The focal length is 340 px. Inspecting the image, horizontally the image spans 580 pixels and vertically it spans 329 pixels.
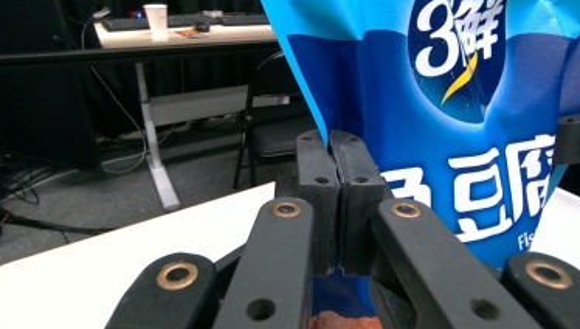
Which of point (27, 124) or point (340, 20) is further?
point (27, 124)

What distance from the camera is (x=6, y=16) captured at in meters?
1.267

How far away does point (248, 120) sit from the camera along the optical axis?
3.839 ft

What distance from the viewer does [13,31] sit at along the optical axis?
129.2 centimetres

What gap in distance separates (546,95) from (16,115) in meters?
1.934

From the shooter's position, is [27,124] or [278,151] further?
[27,124]

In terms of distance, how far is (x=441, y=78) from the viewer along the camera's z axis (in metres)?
0.136

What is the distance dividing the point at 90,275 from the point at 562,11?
0.500 metres

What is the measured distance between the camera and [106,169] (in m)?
1.780

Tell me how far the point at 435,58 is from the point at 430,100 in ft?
0.055

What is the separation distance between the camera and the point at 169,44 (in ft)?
3.767

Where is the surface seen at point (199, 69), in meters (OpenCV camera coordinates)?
(-0.541, -0.573, 2.030)

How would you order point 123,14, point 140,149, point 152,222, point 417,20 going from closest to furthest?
point 417,20, point 152,222, point 123,14, point 140,149

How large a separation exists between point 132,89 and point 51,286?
1.624 m

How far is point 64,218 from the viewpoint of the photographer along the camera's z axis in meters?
1.474

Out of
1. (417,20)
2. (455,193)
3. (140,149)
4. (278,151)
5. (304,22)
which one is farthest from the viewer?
(140,149)

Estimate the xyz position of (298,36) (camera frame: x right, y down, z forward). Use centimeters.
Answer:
(0.3, -4.0, 10.5)

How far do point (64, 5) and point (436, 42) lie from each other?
5.669 feet

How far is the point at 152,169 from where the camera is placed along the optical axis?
1755 millimetres

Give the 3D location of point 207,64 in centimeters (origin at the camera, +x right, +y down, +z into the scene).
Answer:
(-50.6, -61.3, 207.1)

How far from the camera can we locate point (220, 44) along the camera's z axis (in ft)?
3.675

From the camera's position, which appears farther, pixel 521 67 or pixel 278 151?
pixel 278 151

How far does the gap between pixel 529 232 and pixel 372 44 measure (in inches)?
4.82
